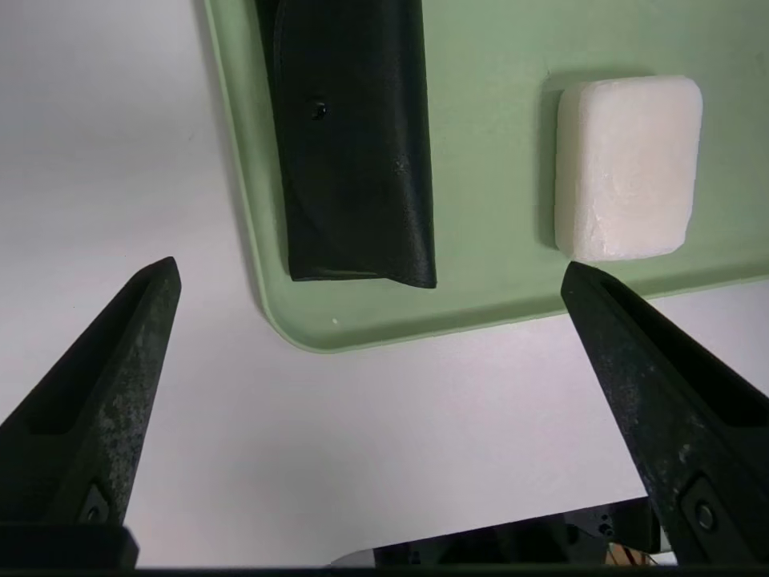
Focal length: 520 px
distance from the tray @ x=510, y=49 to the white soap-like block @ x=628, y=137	7.0 centimetres
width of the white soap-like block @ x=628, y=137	6.3 centimetres
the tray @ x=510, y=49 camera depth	25.1 centimetres
